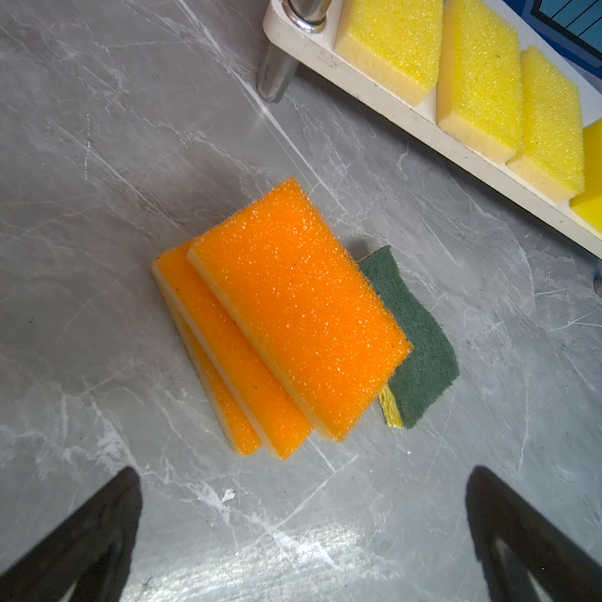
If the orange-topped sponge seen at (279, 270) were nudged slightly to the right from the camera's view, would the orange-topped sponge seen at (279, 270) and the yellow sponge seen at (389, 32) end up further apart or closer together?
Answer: Closer together
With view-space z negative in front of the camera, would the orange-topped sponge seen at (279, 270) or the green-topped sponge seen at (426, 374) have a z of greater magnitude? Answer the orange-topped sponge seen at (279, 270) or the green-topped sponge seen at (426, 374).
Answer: The green-topped sponge
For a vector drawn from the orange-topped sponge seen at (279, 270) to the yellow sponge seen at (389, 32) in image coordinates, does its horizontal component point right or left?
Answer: Right
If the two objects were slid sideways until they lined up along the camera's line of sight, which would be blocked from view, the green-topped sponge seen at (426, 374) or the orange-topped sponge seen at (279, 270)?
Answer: The green-topped sponge
